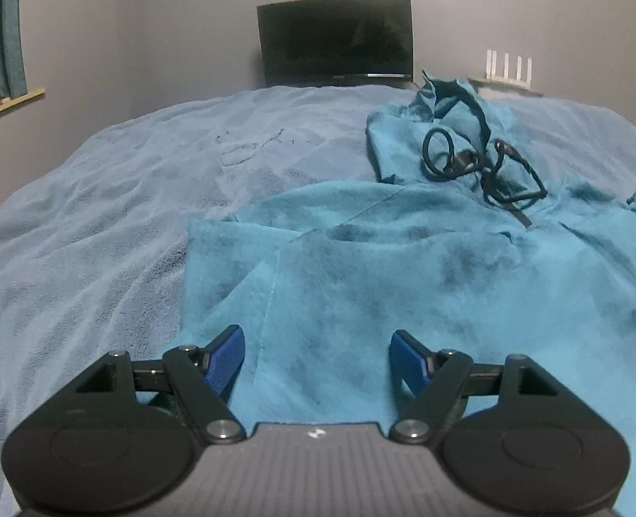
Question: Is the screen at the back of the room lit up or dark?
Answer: The screen is dark.

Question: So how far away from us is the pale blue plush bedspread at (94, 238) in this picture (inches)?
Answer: About 10.4 in.

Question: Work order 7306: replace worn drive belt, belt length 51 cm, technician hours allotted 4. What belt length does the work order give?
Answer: The belt length is 51 cm.

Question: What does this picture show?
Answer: A robot gripper with two dark fingers is held over a bed with a fuzzy grey-blue cover, on which lies a turquoise garment with dark drawstring cords, with a dark flat screen in the background.

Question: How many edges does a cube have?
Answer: A cube has 12 edges.

